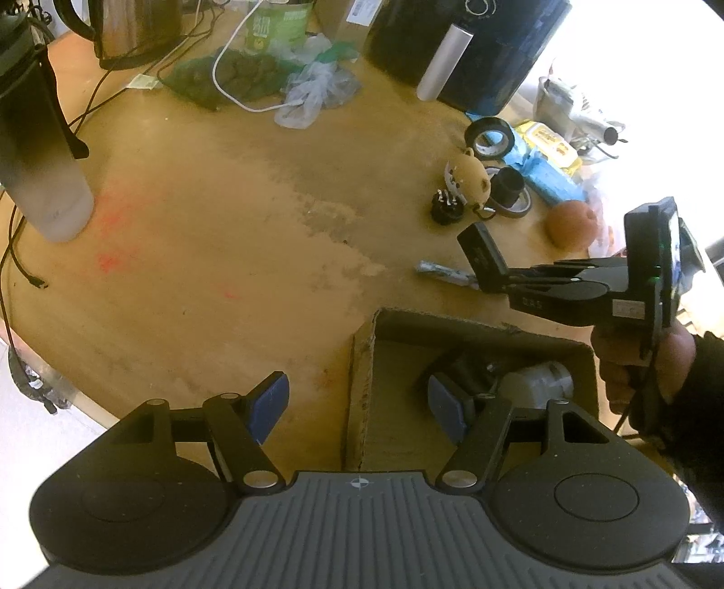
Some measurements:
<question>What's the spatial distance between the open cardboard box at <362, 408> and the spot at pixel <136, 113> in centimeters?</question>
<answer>43.8 cm</answer>
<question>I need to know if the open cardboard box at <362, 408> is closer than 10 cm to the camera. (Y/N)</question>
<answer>N</answer>
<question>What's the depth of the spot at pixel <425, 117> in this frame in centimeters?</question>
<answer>45.2 cm</answer>
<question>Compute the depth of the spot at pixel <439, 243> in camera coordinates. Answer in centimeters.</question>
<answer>36.4 cm</answer>
